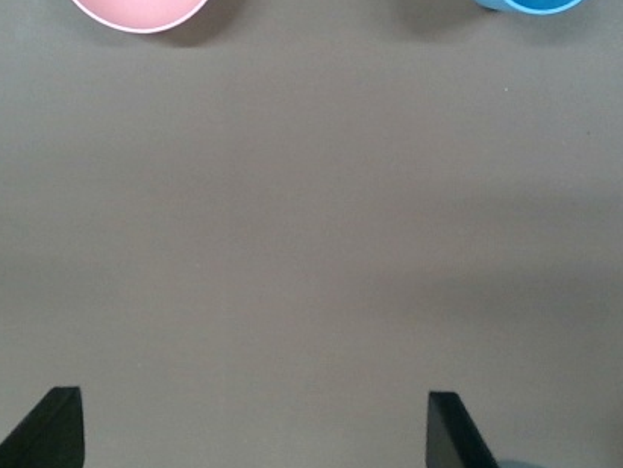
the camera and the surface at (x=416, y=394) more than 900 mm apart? No
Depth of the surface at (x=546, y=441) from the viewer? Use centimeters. 60.3 cm
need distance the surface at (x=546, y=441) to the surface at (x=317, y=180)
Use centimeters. 35.0 cm
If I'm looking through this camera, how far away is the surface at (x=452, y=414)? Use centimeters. 13.7 cm
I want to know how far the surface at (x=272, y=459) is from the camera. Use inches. 23.9 in
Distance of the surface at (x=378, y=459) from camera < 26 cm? No
